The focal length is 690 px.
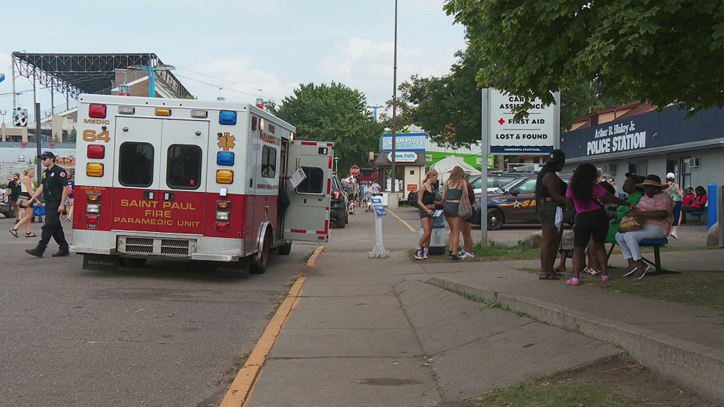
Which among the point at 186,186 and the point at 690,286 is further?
the point at 186,186

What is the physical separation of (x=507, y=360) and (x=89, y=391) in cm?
320

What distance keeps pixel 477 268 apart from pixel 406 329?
13.5 ft

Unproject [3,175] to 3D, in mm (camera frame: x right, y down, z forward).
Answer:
(-20260, -1611, 38938)

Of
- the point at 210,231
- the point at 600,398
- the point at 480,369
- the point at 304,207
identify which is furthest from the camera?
the point at 304,207

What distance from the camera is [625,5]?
5.79 metres

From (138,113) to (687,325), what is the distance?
27.2ft

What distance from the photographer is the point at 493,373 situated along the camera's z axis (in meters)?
5.21

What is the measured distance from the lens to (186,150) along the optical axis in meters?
10.6

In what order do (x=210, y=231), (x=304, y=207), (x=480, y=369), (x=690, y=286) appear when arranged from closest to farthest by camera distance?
(x=480, y=369), (x=690, y=286), (x=210, y=231), (x=304, y=207)

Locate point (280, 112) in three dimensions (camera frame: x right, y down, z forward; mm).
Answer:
(-7713, -8644, 65312)

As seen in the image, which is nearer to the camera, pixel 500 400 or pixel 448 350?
pixel 500 400

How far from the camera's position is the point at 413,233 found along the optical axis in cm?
2078

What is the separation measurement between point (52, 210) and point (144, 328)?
6.41 metres

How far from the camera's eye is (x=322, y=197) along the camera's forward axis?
43.6 feet

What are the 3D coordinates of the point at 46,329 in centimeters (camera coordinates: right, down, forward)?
(-323, 130, 705)

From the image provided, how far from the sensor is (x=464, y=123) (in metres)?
37.0

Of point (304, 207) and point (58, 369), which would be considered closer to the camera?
point (58, 369)

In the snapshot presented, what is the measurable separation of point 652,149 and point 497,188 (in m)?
7.04

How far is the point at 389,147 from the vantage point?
5647cm

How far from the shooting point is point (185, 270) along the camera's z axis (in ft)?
39.7

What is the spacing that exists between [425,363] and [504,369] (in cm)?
105

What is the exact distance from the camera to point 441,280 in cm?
970
